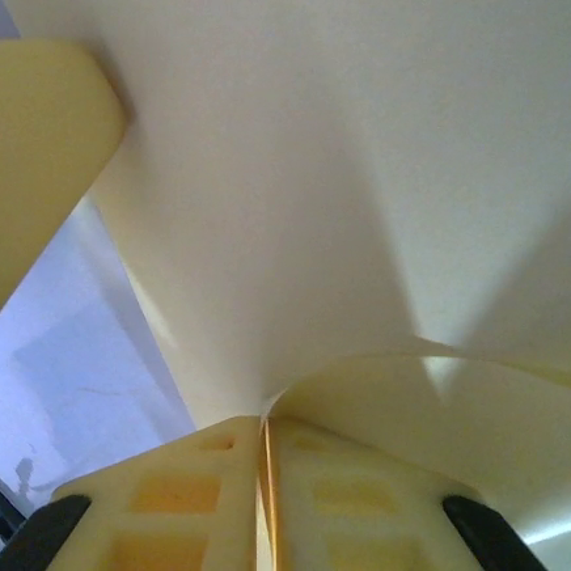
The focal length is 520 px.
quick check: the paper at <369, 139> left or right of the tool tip right
